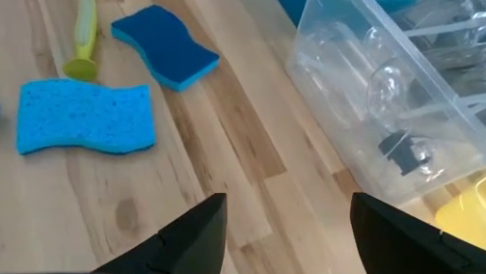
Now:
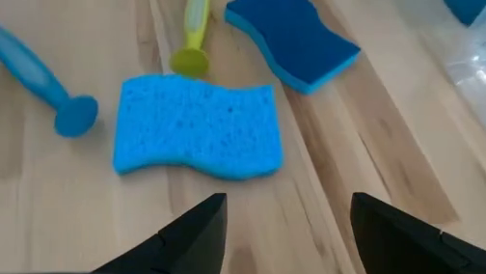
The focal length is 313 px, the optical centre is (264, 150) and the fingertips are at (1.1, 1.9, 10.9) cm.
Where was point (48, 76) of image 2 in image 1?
out of view
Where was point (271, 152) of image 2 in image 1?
[147, 132]
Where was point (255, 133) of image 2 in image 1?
[134, 119]
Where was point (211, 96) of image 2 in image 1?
[99, 95]
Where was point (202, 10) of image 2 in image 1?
[89, 29]
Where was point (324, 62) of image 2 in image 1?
[191, 66]
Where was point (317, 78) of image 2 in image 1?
[186, 79]
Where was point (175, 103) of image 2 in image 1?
[68, 100]
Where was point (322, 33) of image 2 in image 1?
[190, 45]
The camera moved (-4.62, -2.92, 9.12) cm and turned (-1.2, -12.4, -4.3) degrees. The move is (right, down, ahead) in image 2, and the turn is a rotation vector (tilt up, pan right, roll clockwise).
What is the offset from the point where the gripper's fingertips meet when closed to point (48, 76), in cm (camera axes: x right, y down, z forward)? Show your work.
In image 1: out of view, so can't triangulate
Depth: about 20.1 cm
Right of the camera: about -14.1 cm
Down from the camera: about -4.8 cm
Offset = (right, down, depth) - fingertips = (-14.1, -4.8, 20.1) - (1.1, 1.9, 10.9) = (-15.2, -6.7, 9.2) cm
If I closed now, would that point be between the fingertips? no
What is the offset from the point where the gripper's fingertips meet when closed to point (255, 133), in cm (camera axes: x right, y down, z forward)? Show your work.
In image 1: (134, 119)
Lens distortion: small
With the camera's turn undone = (134, 119) rotated by (1.2, 12.4, 4.3) degrees = (210, 108)
Parallax in x = 210 - 255 = -45 px
Pixels from centre = 210 - 264 = -54 px
Depth = (focal length * move right - pixels from centre * move ahead) / parallax = (313 * (-4.62) - (-54) * 9.12) / (-45) = (-1446.06 - (-492.48)) / (-45) = -953.58 / (-45) = 21.2 cm
Right of the camera = (x - centre x) * depth / focal length = (255 - 264) * 21.2 / 313 = -0.6 cm
Down from the camera = (y - centre y) * depth / focal length = (133 - 150) * 21.2 / 313 = -1.2 cm
Offset = (right, down, depth) - fingertips = (-0.6, -1.2, 21.2) - (1.1, 1.9, 10.9) = (-1.7, -3.1, 10.3) cm
If I closed now, would that point be between the fingertips? no
